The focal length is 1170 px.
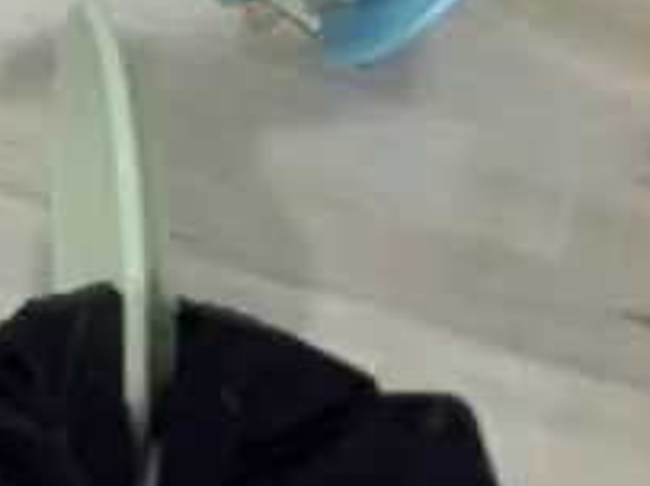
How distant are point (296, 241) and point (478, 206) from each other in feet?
0.28

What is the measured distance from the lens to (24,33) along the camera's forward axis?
0.48m

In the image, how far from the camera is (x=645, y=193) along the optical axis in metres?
0.57

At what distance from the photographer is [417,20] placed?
1.362 feet

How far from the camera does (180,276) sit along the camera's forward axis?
508mm

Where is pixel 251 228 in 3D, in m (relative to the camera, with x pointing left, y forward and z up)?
(0.033, 0.515, 0.006)

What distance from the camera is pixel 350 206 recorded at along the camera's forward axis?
1.728ft

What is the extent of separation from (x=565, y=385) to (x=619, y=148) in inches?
4.37

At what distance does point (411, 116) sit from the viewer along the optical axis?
53.0cm

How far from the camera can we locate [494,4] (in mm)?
535

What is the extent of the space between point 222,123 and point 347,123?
0.06 m

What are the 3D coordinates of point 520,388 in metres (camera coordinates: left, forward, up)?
(-0.087, 0.560, -0.067)

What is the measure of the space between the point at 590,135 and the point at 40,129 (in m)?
0.25

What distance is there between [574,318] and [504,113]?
101 millimetres

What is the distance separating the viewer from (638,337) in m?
0.57

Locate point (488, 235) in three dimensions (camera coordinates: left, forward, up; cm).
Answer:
(-7.1, 54.6, 0.4)

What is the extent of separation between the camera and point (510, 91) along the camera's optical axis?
0.54 m
